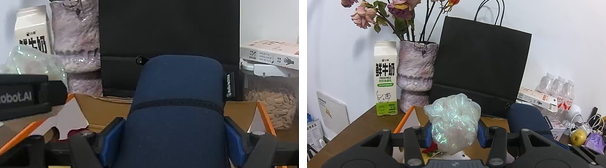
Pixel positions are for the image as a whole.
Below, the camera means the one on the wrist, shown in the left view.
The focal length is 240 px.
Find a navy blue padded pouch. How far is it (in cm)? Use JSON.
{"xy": [176, 122], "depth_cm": 11.7}
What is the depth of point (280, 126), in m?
0.384
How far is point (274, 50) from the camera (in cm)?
35.0
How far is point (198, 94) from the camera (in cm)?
13.6
